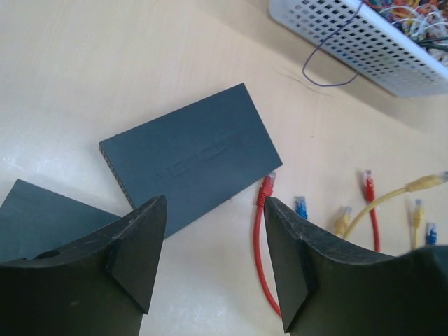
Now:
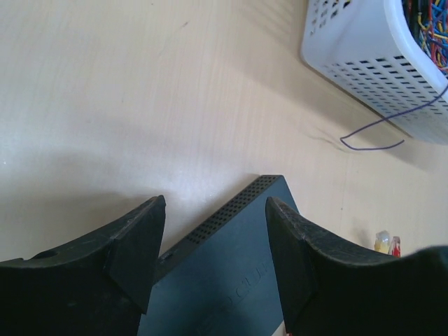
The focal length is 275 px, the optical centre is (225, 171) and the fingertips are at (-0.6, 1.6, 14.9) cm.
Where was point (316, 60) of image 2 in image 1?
[277, 11]
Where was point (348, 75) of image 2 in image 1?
[304, 21]
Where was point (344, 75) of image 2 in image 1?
[302, 22]
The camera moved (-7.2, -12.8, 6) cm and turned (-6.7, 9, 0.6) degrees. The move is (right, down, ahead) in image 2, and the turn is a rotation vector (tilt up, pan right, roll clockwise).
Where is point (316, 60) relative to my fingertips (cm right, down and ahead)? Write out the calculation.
Match in image 1: (277, 11)
Lens distortion: small
Corrected for the turn = (277, 11) rotated by (6.7, -9, -0.6) degrees = (234, -32)
Shift in y = -32 − 60 = -92 px
Pixels from centre = -32 − 171 = -203 px
Depth = (focal length × move down − pixels from centre × move ahead) ÷ shift = (275 × (-12.8) − (-203) × 6) ÷ (-92) = (-3520 − (-1218)) ÷ (-92) = -2302 ÷ (-92) = 25.0 cm
Right of the camera = (x − centre x) × depth ÷ focal length = (316 − 225) × 25.0 ÷ 275 = 8.3 cm
Down from the camera = (y − centre y) × depth ÷ focal length = (60 − 171) × 25.0 ÷ 275 = -10.1 cm
Offset = (right, down, depth) − fingertips = (8.3, -10.1, 25.0) − (-0.6, 1.6, 14.9) = (8.9, -11.7, 10.1) cm
Between the fingers? no
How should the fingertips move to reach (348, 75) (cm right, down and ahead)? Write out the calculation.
Match in image 1: (304, 21)
Lens distortion: small
Corrected for the turn = (304, 21) rotated by (6.7, -9, -0.6) degrees = (261, -18)
Shift in y = -18 − 75 = -93 px
Pixels from centre = -18 − 171 = -189 px
Depth = (focal length × move down − pixels from centre × move ahead) ÷ shift = (275 × (-12.8) − (-189) × 6) ÷ (-93) = (-3520 − (-1134)) ÷ (-93) = -2386 ÷ (-93) = 25.7 cm
Right of the camera ≈ 11.6 cm
Down from the camera ≈ -9.1 cm
Offset = (right, down, depth) − fingertips = (11.6, -9.1, 25.7) − (-0.6, 1.6, 14.9) = (12.2, -10.7, 10.8) cm
Between the fingers? no
